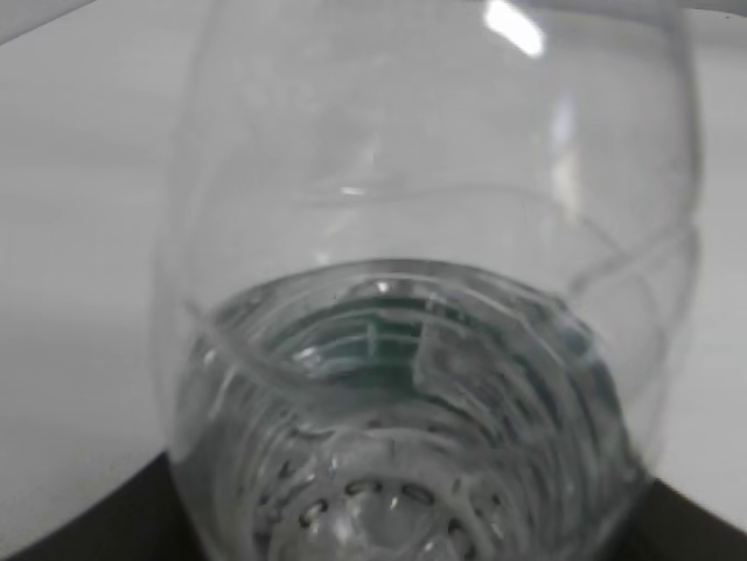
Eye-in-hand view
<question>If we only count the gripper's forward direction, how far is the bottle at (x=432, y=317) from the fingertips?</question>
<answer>72 mm from the fingertips.</answer>
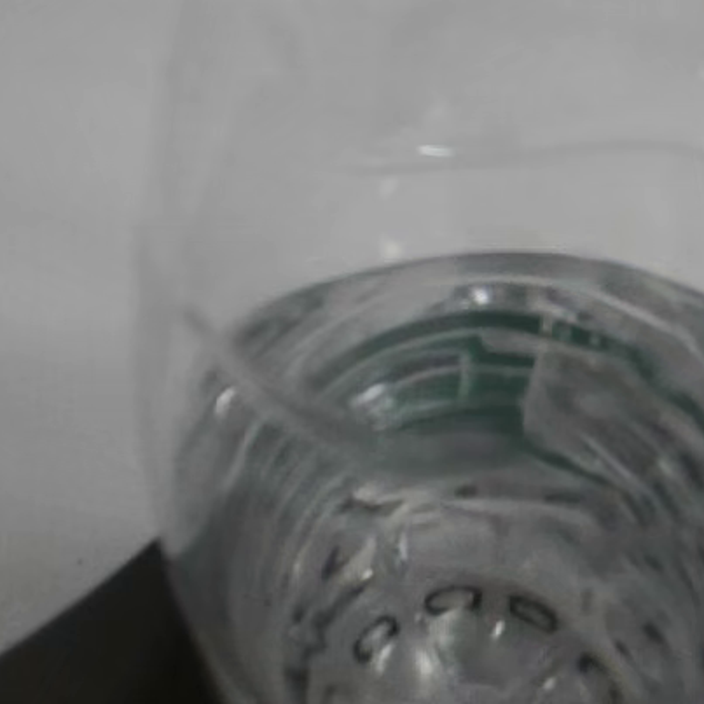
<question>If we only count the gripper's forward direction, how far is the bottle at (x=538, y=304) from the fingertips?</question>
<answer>92 mm from the fingertips.</answer>
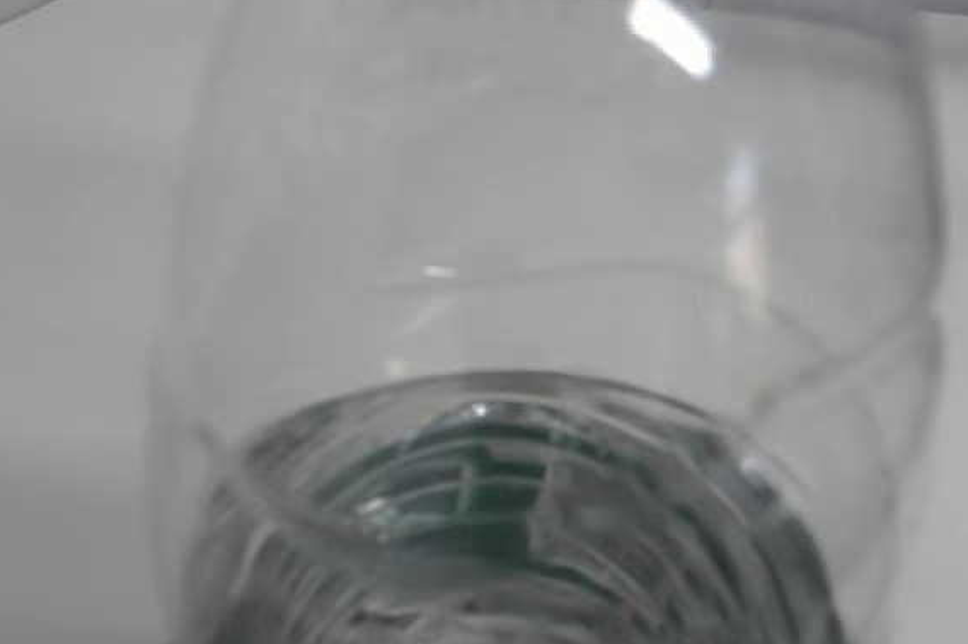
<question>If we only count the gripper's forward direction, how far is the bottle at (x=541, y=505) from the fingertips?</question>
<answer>58 mm from the fingertips.</answer>
